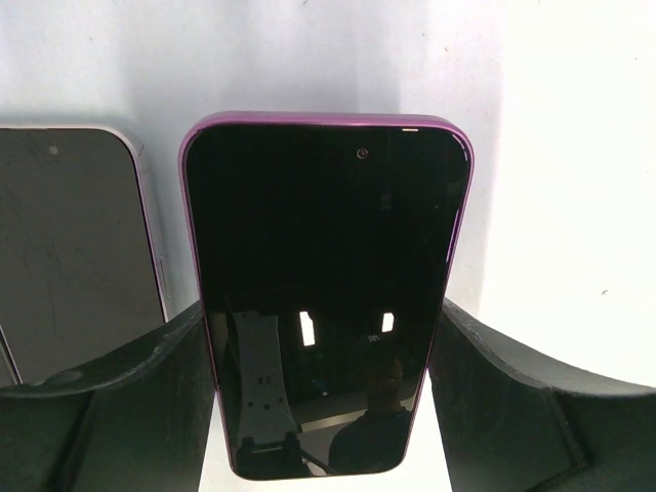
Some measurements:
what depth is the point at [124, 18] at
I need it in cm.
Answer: The distance between the lens and the point at [124, 18] is 12.6 centimeters.
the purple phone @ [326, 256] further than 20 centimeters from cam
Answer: No.
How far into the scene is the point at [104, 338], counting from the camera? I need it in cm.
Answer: The point at [104, 338] lies at roughly 16.4 centimeters from the camera.
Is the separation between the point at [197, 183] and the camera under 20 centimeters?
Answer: Yes.
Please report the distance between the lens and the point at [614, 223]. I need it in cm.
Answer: From the viewpoint of this photo, the point at [614, 223] is 14.0 centimeters away.
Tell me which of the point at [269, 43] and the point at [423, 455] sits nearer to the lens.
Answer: When the point at [269, 43] and the point at [423, 455] are compared by distance to the camera, the closer is the point at [269, 43].
